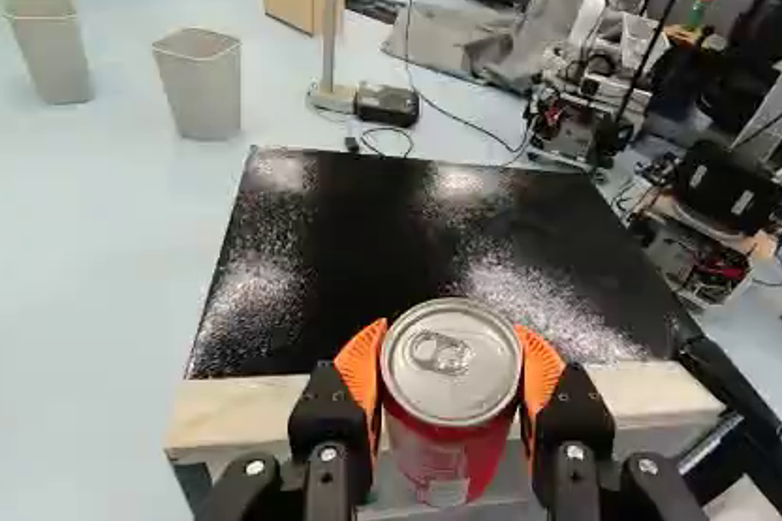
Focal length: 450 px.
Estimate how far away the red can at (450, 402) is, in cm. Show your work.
True size ≈ 4.3 cm
Edge pixels: (386, 402), (514, 402)
Size in the image = 514 − 386 = 128 px
Depth = focal length × true size / size in the image = 450 × 4.3 / 128 = 15.1 cm
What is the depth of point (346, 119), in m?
2.41
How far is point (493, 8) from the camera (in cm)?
458.8
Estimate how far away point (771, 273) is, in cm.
215.4
